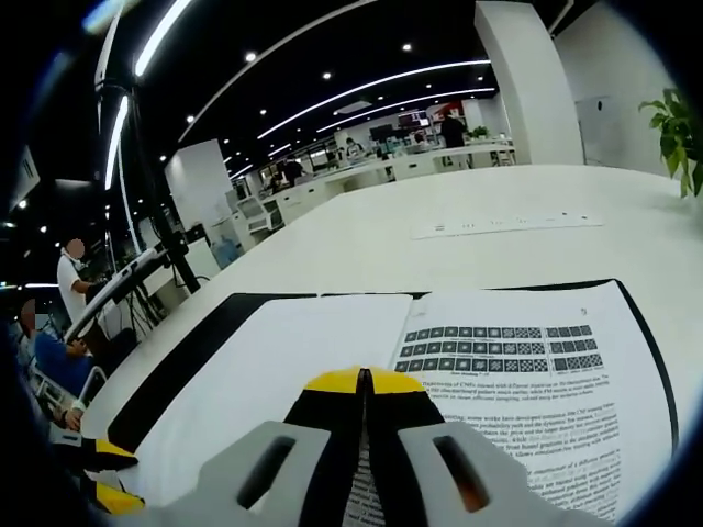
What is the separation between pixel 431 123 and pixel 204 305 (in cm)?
509.5

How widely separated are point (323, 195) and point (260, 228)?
107.5 centimetres

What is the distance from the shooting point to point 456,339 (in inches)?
5.03

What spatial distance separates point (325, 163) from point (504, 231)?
19.579 ft

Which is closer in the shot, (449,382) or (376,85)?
(449,382)

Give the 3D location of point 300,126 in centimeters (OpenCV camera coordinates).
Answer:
(-156.5, -374.6, 510.8)

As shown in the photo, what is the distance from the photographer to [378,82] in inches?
145.09

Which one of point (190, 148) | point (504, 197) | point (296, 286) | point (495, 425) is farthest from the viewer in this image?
point (190, 148)

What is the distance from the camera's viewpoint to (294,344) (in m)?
0.179

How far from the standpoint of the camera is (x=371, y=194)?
72.2 centimetres

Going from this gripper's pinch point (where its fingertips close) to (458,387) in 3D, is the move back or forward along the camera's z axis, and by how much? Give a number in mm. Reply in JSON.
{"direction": "back", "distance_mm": 25}

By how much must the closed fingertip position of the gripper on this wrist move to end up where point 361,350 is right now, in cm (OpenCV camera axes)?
(-0.3, -0.7, 2.3)

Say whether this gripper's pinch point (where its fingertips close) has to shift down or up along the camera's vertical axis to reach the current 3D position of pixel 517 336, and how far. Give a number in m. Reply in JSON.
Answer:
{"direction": "up", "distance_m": 0.022}

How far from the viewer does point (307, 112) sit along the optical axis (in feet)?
14.637

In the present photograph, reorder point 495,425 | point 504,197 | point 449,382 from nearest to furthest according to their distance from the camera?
point 495,425, point 449,382, point 504,197

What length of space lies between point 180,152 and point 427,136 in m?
4.934

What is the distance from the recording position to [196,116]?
8.066ft

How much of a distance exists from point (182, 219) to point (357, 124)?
4903mm

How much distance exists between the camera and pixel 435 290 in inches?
7.65

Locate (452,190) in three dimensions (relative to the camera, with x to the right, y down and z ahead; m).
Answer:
(0.219, -0.189, 0.500)

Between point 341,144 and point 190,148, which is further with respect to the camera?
point 341,144

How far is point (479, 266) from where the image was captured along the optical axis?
20.4 cm

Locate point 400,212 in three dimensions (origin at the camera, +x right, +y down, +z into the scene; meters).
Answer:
(0.079, -0.113, 0.444)

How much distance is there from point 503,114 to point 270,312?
7074mm

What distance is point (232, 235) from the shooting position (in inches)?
144.85

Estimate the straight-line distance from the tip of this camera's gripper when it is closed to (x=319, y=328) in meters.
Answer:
0.074
